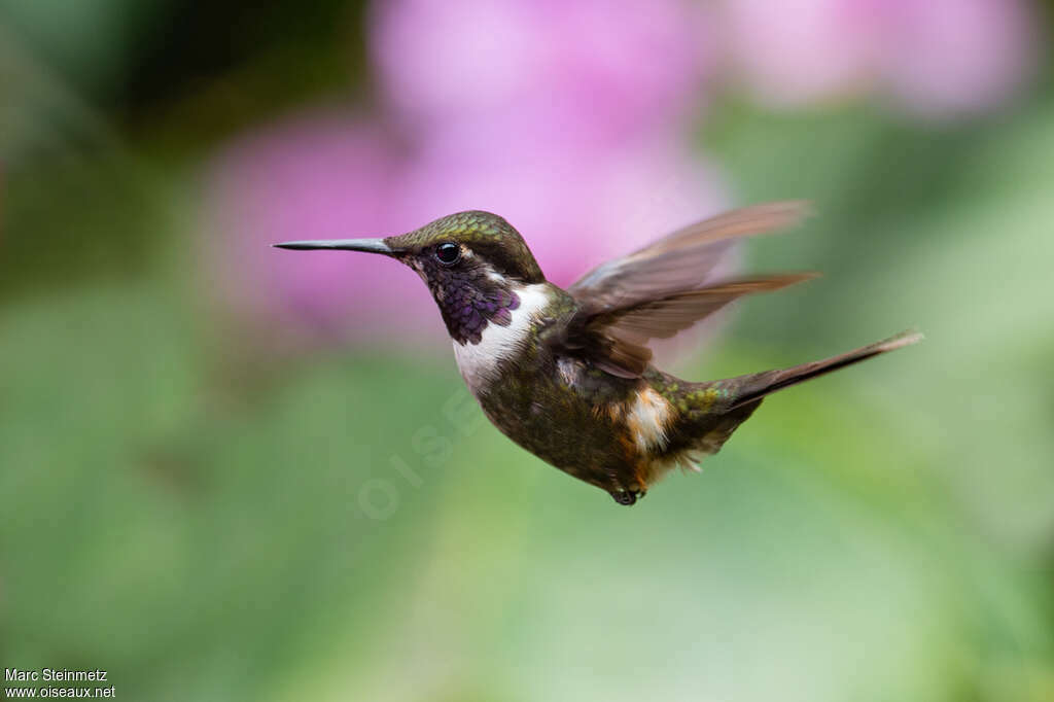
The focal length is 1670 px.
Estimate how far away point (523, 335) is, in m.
0.190
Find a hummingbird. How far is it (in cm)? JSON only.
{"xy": [596, 339], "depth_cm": 19.4}
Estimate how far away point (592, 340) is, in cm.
19.4
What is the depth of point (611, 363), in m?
0.197
